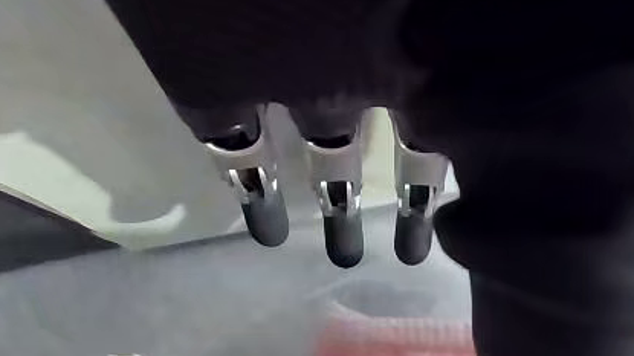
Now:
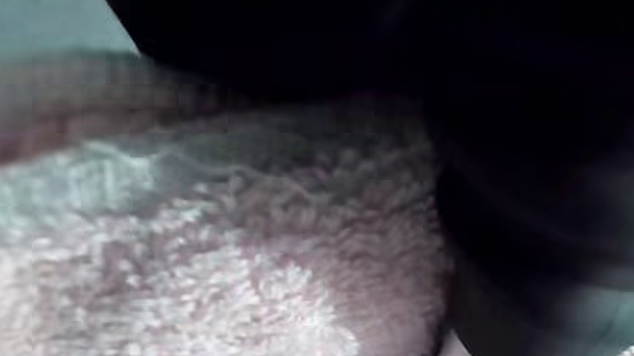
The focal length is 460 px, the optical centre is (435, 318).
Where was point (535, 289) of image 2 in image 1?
moved
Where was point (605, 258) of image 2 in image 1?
on the gripper
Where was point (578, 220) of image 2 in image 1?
on the gripper
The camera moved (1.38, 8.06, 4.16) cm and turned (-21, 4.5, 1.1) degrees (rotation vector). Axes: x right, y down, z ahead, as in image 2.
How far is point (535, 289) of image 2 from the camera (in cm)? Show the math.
Same point in image 1: it moved, so can't triangulate
Depth ≈ 7.0 cm
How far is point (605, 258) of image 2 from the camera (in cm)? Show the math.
Same point in image 1: it moves with the camera, so can't triangulate
Depth ≈ 6.5 cm
